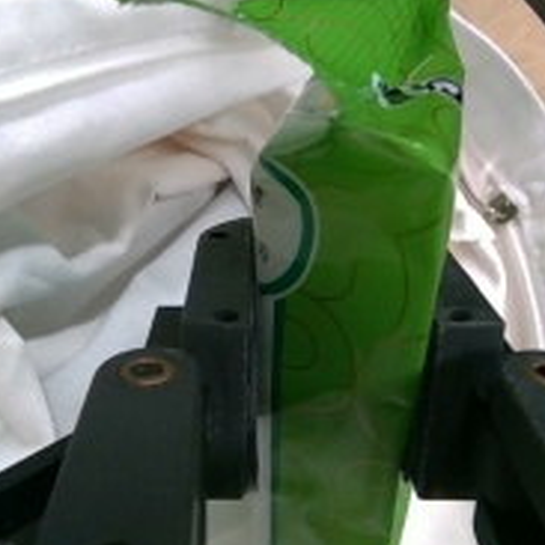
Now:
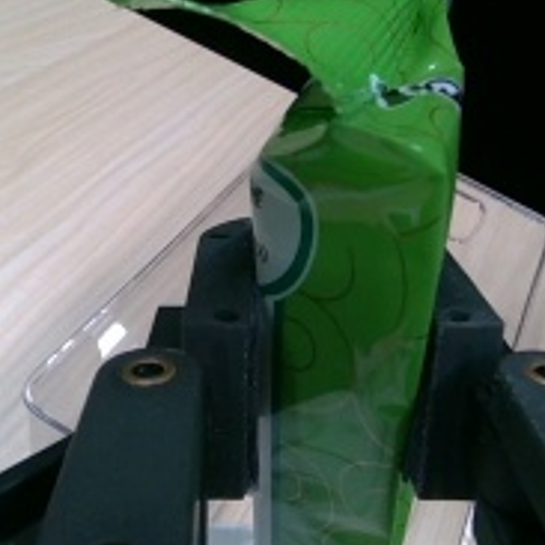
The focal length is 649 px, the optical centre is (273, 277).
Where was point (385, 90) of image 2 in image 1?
moved
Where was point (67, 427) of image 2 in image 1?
[289, 96]
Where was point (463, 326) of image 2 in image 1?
on the gripper
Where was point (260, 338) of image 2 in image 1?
on the gripper
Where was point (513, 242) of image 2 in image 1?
out of view
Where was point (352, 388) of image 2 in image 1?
moved
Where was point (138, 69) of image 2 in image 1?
out of view
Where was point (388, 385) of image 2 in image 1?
moved
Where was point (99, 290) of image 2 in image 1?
hidden
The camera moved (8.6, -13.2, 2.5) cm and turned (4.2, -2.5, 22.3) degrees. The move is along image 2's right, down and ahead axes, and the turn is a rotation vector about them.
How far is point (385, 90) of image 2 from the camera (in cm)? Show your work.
In image 1: it moved, so can't triangulate
Depth ≈ 7.2 cm
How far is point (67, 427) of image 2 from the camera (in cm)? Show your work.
In image 1: (289, 96)
Lens distortion: small
With the camera's turn undone = (289, 96) rotated by (-4.2, 2.5, -22.3) degrees = (256, 147)
Disparity in y = 147 − 427 = -280 px
Pixels from centre = 147 − 277 = -130 px
Depth = (focal length × move down − pixels from centre × move ahead) / disparity = (649 × (-13.2) − (-130) × 2.5) / (-280) = (-8566.8 − (-325)) / (-280) = -8241.8 / (-280) = 29.4 cm
